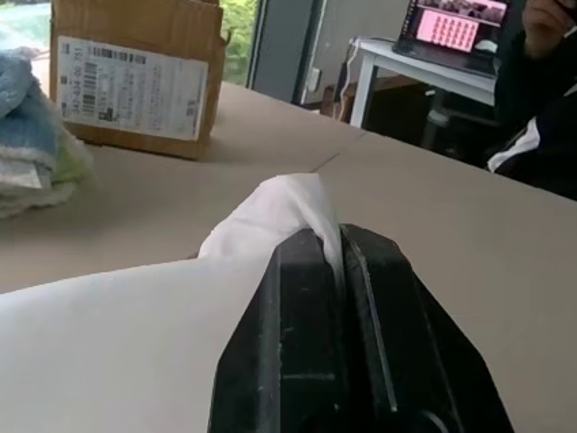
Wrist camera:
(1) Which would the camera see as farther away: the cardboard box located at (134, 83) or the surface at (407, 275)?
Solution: The cardboard box located at (134, 83).
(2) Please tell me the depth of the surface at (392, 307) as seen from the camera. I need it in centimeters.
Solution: 6.9 centimeters.
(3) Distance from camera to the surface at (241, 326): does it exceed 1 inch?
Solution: Yes.
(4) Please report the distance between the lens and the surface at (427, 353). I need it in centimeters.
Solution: 6.4 centimeters.
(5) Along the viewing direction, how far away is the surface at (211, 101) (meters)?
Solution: 0.452 meters.
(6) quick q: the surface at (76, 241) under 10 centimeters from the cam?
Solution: No.
